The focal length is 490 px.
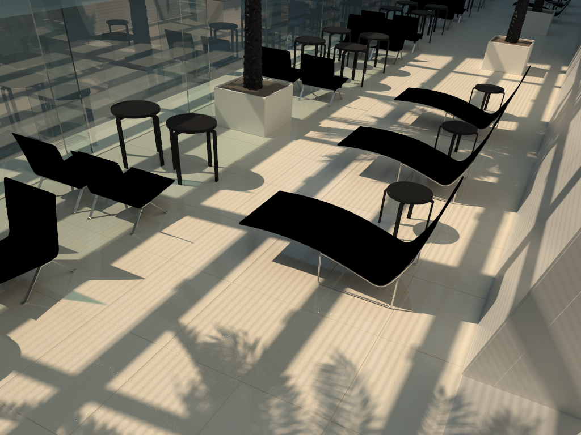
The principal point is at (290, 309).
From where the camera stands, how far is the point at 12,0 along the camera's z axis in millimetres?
5674

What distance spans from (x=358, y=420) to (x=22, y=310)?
3.32 metres

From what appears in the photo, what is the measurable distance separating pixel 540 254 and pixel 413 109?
23.3 feet

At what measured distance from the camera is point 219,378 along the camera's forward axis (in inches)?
165

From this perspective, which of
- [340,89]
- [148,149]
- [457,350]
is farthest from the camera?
[340,89]

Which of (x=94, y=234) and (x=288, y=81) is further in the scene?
(x=288, y=81)

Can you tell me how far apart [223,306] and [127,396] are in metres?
1.35

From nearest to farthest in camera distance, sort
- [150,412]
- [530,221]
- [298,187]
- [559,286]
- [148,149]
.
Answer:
[559,286], [150,412], [530,221], [298,187], [148,149]

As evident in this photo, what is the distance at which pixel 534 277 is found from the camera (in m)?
3.71

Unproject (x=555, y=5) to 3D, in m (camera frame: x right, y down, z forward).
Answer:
(10.93, -12.52, 20.38)

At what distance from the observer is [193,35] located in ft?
27.0

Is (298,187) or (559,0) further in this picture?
(559,0)

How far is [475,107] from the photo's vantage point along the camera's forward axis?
924 centimetres

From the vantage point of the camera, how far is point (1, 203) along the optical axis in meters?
6.29

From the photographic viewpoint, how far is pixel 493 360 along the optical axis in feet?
13.5

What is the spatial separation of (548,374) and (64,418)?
3812 millimetres

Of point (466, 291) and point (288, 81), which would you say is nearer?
point (466, 291)

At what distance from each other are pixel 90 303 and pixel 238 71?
23.4 ft

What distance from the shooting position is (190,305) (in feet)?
16.1

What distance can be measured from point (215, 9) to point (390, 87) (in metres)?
4.25

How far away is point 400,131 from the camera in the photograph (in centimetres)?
897

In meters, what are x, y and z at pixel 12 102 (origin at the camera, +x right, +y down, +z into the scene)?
(-3.41, -2.55, 6.07)

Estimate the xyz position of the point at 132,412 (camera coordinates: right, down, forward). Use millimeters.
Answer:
(-1236, 809, 3869)
